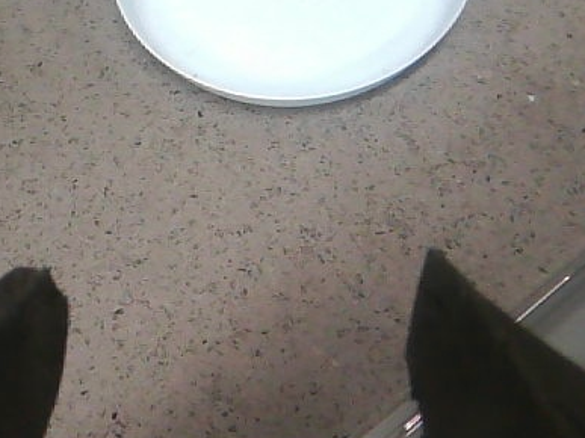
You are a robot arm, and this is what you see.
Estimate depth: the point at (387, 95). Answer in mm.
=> It's 354 mm away.
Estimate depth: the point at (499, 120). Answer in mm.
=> It's 349 mm away.
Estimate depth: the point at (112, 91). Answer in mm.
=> It's 358 mm away.
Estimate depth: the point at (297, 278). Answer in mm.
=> It's 319 mm away.
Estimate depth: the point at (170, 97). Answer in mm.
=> It's 356 mm away.
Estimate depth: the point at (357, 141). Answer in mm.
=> It's 345 mm away.
